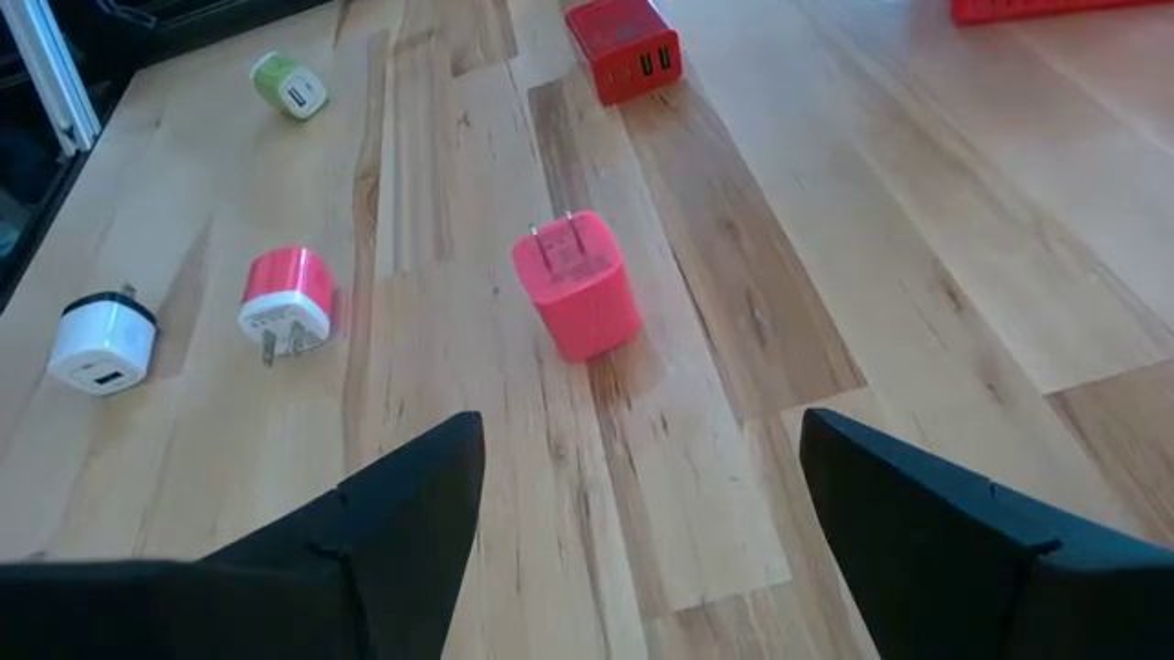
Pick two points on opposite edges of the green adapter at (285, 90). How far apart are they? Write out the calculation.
Actual span: about 3.2 cm
Edges: (274, 107), (302, 65)
Apparent span = sqrt((302 - 274)^2 + (107 - 65)^2) = 50 px
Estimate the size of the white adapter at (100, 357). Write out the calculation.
Actual span: about 4.7 cm
Edges: (90, 393), (120, 291)
Apparent span = sqrt((120 - 90)^2 + (393 - 291)^2) = 106 px
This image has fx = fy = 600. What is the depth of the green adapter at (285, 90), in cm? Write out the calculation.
Distance = focal length * actual span / apparent span = 600 * 3.2 / 50 = 38.4 cm
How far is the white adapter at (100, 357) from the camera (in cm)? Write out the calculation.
Distance = focal length * actual span / apparent span = 600 * 4.7 / 106 = 26.6 cm
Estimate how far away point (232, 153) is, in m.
0.373
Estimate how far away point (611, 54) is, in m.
0.288
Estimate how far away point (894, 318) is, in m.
0.201
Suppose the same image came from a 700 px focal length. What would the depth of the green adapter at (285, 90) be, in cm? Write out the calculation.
Distance = focal length * actual span / apparent span = 700 * 3.2 / 50 = 44.8 cm
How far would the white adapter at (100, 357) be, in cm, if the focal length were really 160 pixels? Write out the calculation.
Distance = focal length * actual span / apparent span = 160 * 4.7 / 106 = 7.1 cm
